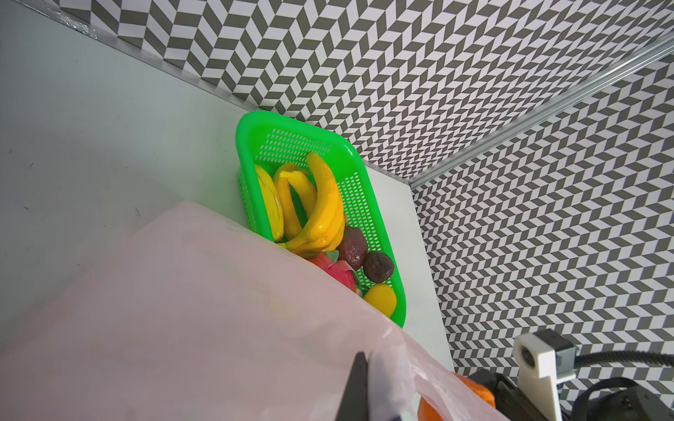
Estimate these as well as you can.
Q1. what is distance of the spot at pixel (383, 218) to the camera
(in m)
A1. 0.688 m

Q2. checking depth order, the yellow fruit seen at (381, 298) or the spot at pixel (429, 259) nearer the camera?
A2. the yellow fruit seen at (381, 298)

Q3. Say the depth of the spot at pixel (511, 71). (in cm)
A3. 52.6 cm

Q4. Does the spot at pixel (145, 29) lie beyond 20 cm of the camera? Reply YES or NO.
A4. YES

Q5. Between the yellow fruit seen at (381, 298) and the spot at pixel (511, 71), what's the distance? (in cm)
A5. 54.9 cm

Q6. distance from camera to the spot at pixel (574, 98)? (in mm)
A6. 619 mm

